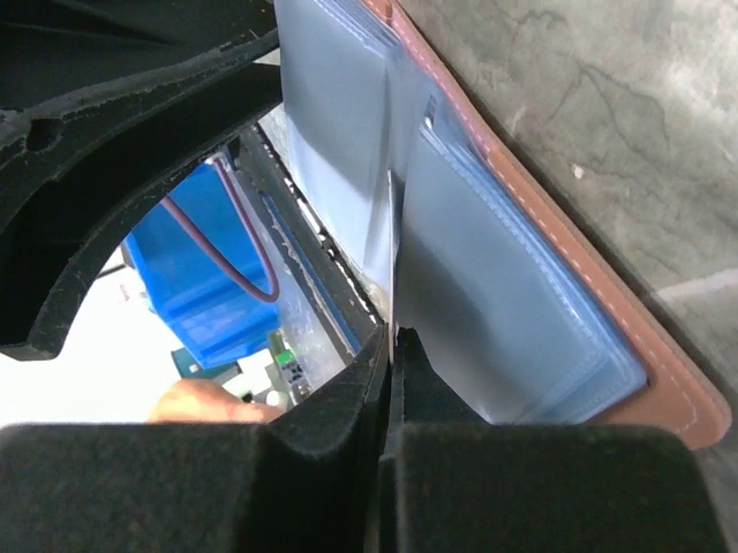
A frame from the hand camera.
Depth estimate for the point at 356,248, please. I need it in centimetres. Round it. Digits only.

18

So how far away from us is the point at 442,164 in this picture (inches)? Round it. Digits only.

4

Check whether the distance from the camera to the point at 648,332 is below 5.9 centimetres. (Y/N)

N

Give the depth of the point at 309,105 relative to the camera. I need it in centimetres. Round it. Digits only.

16

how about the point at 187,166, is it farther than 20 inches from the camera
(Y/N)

N

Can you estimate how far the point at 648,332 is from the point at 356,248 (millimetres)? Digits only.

119

